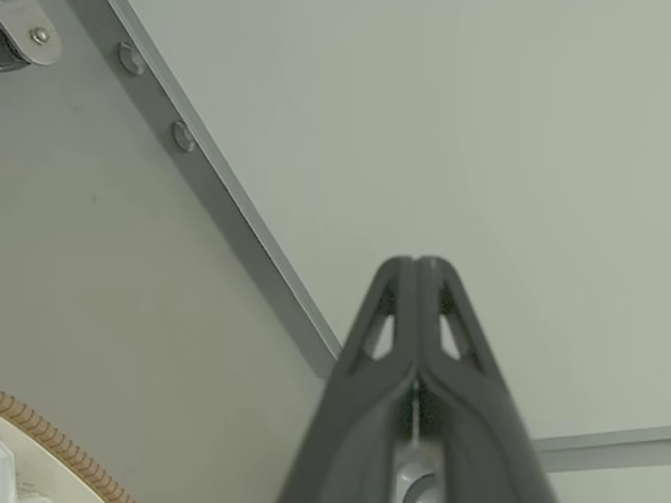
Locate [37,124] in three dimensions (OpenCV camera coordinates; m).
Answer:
(-0.279, -0.121, 0.627)

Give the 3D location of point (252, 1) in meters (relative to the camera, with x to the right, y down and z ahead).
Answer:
(-0.077, -0.238, 0.611)

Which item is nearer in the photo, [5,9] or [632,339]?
[5,9]

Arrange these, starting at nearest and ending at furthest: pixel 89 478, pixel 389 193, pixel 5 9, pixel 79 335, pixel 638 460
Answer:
pixel 89 478
pixel 5 9
pixel 79 335
pixel 389 193
pixel 638 460

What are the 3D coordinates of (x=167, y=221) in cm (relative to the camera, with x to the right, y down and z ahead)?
(-19.0, -3.6, 75.4)

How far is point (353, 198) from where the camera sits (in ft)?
2.356

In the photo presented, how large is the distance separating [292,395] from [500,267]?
0.348m

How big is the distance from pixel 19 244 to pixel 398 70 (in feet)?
1.243

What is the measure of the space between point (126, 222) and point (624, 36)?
20.59 inches

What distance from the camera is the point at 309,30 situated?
2.010ft

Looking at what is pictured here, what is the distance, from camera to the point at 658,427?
0.808 m

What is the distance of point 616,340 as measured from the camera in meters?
0.741

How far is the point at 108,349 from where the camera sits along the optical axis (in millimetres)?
642

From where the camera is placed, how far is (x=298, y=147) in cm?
69.6

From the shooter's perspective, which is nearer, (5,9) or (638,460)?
(5,9)

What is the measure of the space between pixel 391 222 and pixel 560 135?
8.29 inches

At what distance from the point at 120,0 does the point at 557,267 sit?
537 mm

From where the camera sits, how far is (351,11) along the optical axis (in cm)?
59.0

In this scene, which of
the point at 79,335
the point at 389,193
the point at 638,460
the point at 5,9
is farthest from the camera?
the point at 638,460

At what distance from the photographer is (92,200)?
0.664 meters

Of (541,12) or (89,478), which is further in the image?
(541,12)

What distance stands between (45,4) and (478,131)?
17.91 inches

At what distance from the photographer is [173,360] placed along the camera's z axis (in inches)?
28.14
